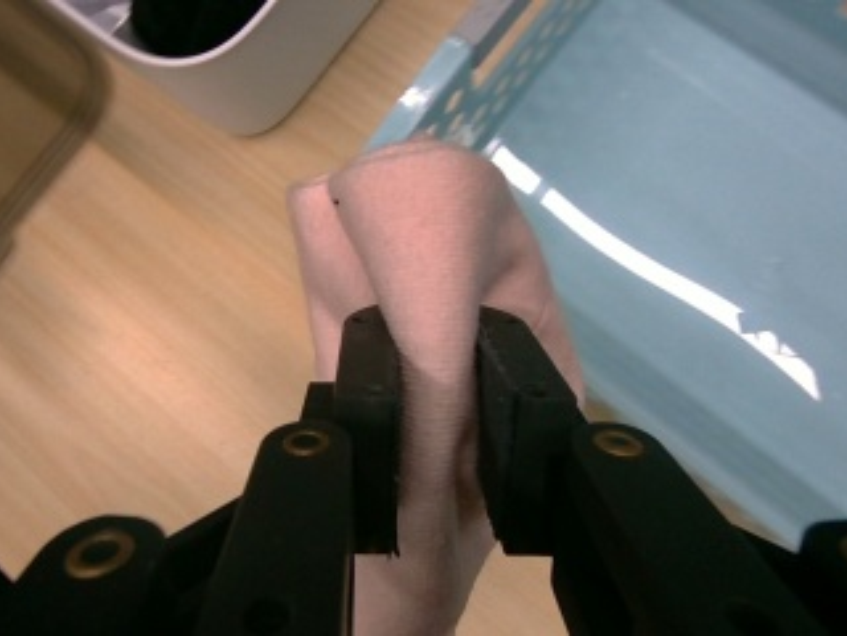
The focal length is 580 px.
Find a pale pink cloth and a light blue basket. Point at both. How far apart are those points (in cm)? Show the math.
Pale pink cloth: at (414, 234), depth ≈ 9.2 cm
Light blue basket: at (710, 131), depth ≈ 25.9 cm
Gap in the image plane ≈ 16.1 cm
Depth gap = 25.9 - 9.2 = 16.7 cm
Distance = √(gap in the image plane² + depth gap²) = √(16.1² + 16.7²) = 23.2 cm
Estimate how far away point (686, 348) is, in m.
0.251
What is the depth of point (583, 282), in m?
0.257
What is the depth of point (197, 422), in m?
0.269
